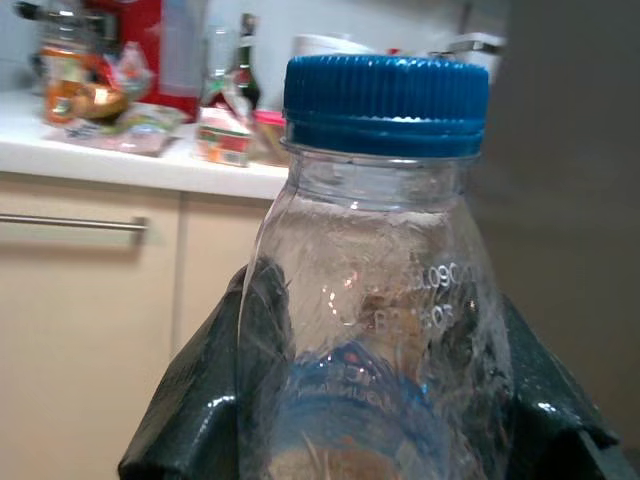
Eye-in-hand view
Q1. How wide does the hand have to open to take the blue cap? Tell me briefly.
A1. The blue cap: about 1.5cm.

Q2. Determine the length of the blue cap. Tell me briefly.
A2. About 3.3cm.

